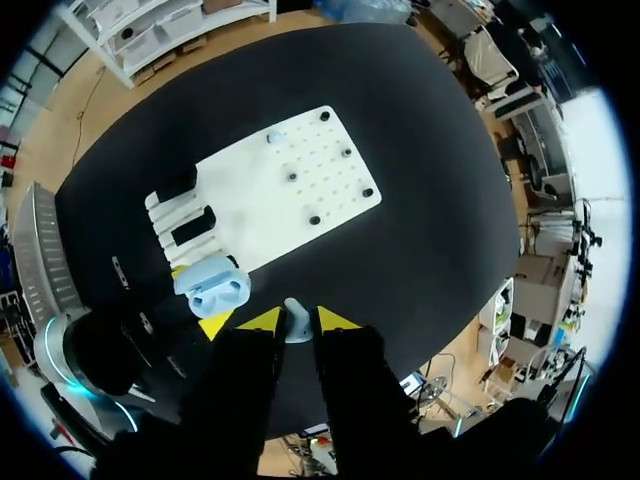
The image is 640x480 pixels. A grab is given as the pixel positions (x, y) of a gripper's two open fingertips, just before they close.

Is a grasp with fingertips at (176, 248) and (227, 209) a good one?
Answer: Yes

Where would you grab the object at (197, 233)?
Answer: [[178, 247], [221, 205]]

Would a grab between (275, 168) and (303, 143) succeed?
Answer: No

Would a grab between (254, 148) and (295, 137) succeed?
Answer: Yes

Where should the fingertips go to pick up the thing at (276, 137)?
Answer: [[260, 142], [289, 141]]

